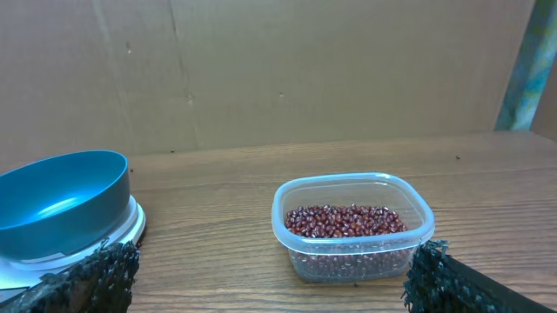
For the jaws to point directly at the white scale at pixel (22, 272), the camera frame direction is down.
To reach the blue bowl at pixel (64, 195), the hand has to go left.
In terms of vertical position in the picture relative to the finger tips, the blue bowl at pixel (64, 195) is further up.
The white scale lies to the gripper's left.
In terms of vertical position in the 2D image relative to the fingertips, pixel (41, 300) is further down.
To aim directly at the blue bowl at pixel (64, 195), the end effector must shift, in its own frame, down.
